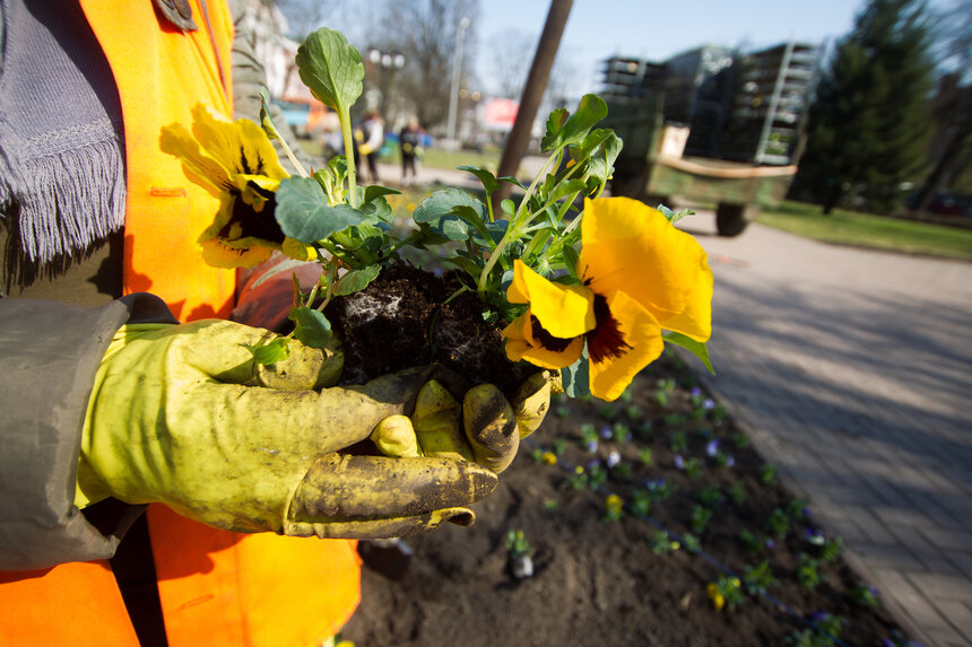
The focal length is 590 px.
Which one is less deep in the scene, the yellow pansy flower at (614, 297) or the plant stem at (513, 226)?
The yellow pansy flower
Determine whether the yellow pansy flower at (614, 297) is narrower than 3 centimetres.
No
